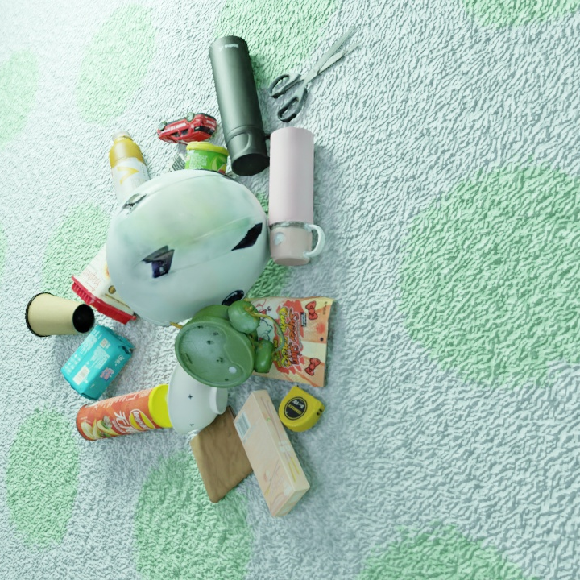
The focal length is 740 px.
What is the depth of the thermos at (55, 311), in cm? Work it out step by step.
Opposite edges: (24, 317), (93, 311)
Real size parallel to the image plane: about 13.8 cm
Apparent size = sqrt((93 - 24)^2 + (317 - 311)^2) = 69 px
Distance from the camera = focal length * real size / apparent size = 740 * 13.8 / 69 = 148.0 cm
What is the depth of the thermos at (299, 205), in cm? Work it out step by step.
Opposite edges: (291, 127), (299, 265)
Real size parallel to the image plane: about 20.3 cm
Apparent size = sqrt((299 - 291)^2 + (265 - 127)^2) = 138 px
Distance from the camera = focal length * real size / apparent size = 740 * 20.3 / 138 = 108.9 cm
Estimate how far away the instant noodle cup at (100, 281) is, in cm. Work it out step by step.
Opposite edges: (101, 247), (133, 319)
Real size parallel to the image plane: about 14.4 cm
Apparent size = sqrt((133 - 101)^2 + (319 - 247)^2) = 79 px
Distance from the camera = focal length * real size / apparent size = 740 * 14.4 / 79 = 134.9 cm
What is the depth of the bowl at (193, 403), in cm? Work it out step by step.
Opposite edges: (178, 365), (178, 433)
Real size parallel to the image plane: about 10.4 cm
Apparent size = 433 - 365 = 68 px
Distance from the camera = focal length * real size / apparent size = 740 * 10.4 / 68 = 113.2 cm
